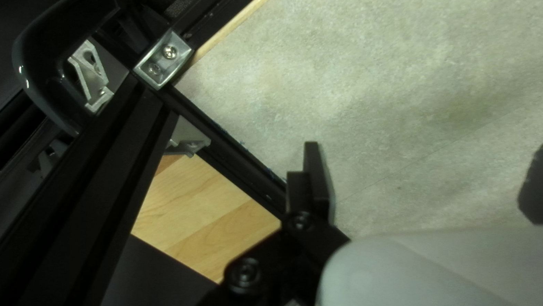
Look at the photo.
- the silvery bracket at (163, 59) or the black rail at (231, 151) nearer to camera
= silvery bracket
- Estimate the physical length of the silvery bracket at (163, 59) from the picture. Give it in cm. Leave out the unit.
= 3.4
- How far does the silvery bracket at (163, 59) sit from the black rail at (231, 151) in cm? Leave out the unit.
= 7.9
